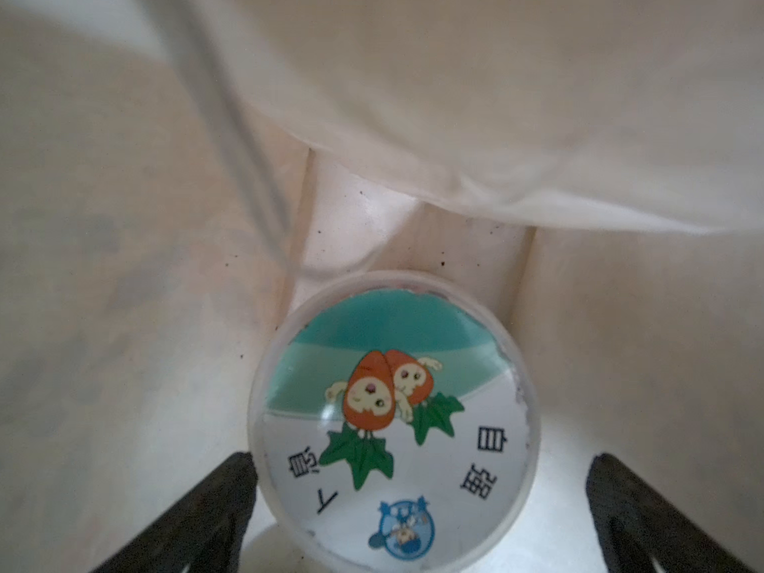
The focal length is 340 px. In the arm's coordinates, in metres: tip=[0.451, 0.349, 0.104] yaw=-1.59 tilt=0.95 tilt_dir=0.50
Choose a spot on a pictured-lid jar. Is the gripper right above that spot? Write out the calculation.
Pictured-lid jar: at (395, 420)
Spot straight below the gripper: (420, 467)
Error right in the image ≈ -0.005 m
Error up in the image ≈ 0.012 m
Image right, in the arm's axes = (cos(yaw), sin(yaw)) = (cos(-1.59), sin(-1.59)) = (-0.019, -1.000)
Image up, in the arm's axes = (-sin(yaw), cos(yaw)) = (1.000, -0.019)
Move = error right × image right + error up × image up = -0.005 × (-0.019, -1.000) + 0.012 × (1.000, -0.019) = (0.012, 0.005) m
Target = tip + move = (0.451, 0.349) + (0.012, 0.005) = (0.463, 0.354) m
Length of the move = √(0.012² + 0.005²) = 0.013 m
Lined up (within 0.02 m)? 0.013 < 0.02, so yes
